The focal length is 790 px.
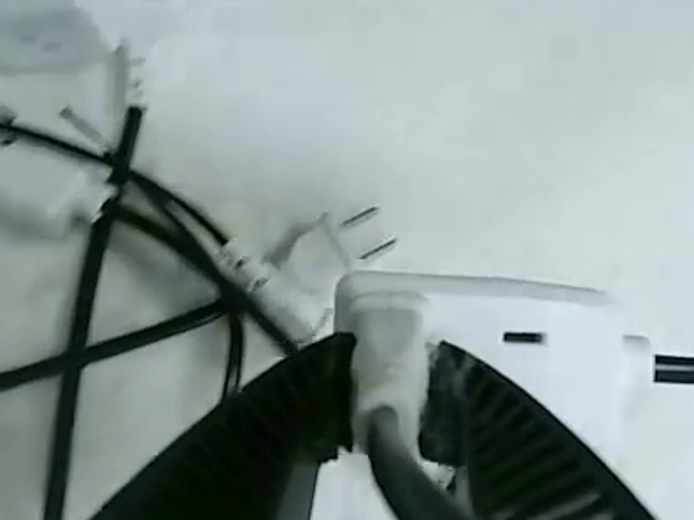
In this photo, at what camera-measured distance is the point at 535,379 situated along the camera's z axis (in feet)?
0.457

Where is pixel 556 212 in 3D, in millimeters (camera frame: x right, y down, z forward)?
(76, -17, 283)

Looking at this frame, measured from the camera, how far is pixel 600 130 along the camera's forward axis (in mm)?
298

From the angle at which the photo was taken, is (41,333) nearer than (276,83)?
Yes

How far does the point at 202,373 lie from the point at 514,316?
131 millimetres

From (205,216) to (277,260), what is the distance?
2.8 centimetres

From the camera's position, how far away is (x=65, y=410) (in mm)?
234

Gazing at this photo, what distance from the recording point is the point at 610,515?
90 mm

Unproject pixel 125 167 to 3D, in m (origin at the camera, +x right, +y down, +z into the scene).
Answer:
(-0.072, -0.030, 0.264)

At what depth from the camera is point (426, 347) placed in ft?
0.427

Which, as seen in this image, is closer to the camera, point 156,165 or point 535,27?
point 156,165

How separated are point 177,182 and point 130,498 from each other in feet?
0.598

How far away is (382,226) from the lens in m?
0.271

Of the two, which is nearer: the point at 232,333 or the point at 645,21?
the point at 232,333

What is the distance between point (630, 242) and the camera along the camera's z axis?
28.2 centimetres

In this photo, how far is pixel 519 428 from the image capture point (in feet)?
0.354

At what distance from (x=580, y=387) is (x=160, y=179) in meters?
0.171
